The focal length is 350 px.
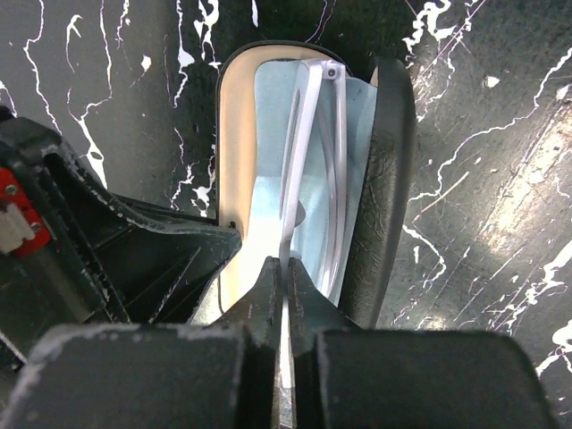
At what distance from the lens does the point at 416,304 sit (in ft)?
0.668

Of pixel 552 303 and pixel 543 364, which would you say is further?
pixel 543 364

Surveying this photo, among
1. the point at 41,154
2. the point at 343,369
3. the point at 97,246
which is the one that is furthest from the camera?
the point at 97,246

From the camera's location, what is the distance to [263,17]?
0.485 feet

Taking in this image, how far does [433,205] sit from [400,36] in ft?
0.258

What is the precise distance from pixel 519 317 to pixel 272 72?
0.607 ft

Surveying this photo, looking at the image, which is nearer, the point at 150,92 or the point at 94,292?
the point at 94,292

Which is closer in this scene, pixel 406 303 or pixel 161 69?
pixel 161 69

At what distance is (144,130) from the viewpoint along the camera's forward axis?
18.6 centimetres

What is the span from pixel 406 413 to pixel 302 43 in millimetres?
147

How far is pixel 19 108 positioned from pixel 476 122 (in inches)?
9.42

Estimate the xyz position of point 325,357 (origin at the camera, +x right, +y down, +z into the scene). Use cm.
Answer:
(0.4, 1.4, 3.4)

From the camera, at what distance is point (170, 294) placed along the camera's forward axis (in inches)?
5.66

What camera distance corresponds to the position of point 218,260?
0.174 m

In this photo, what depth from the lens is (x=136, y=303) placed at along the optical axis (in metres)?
0.129

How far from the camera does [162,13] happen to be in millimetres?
156

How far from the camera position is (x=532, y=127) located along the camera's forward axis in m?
0.146

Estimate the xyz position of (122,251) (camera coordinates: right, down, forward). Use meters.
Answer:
(-0.055, 0.011, 0.116)

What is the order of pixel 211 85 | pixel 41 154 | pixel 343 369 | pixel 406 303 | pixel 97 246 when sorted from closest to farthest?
1. pixel 343 369
2. pixel 41 154
3. pixel 97 246
4. pixel 211 85
5. pixel 406 303

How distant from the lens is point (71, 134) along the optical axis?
19.7cm

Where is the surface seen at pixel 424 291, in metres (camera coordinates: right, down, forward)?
(0.077, 0.042, 0.198)

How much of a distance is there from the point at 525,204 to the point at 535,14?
0.079 m

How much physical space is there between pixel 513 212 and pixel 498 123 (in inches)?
1.76
